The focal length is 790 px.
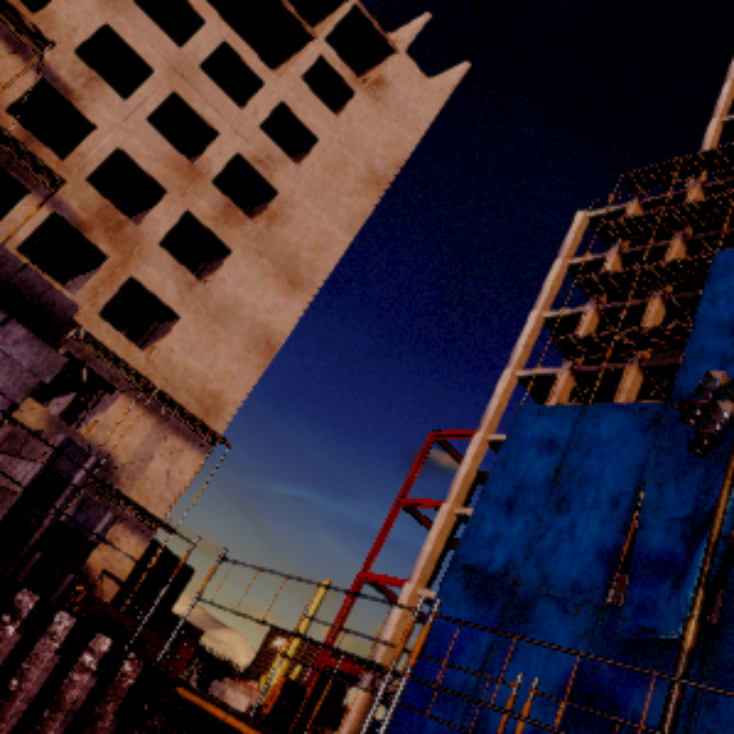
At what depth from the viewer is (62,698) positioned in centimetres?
955

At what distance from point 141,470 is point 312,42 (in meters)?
23.0

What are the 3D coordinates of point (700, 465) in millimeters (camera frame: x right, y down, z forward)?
(11636, 3198, 27207)

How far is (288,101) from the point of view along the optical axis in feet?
129

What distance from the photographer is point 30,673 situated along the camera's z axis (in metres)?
9.34

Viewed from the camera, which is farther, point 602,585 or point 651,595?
point 602,585

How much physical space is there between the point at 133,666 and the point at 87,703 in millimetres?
557

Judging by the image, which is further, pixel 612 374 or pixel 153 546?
pixel 153 546

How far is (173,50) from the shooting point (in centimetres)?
3566

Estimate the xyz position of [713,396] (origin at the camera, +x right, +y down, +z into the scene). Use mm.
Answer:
(8930, 640, 19837)

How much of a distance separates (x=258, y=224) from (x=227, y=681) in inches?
1094

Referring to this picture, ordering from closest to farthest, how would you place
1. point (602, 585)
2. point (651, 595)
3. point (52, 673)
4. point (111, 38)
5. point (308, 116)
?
point (52, 673) < point (651, 595) < point (602, 585) < point (111, 38) < point (308, 116)

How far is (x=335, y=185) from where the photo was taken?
40.6 meters

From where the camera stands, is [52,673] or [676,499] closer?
[52,673]

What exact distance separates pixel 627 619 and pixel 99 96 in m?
28.9

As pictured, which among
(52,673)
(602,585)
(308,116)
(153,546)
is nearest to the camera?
(52,673)

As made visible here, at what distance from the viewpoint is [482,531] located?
33625 millimetres

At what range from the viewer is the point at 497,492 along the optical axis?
34376mm

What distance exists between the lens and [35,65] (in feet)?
106

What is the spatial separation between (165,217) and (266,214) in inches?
198

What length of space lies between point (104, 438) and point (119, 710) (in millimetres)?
25222

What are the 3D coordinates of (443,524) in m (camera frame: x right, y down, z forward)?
(3.78, 6.97, 38.62)

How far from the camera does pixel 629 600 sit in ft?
85.7
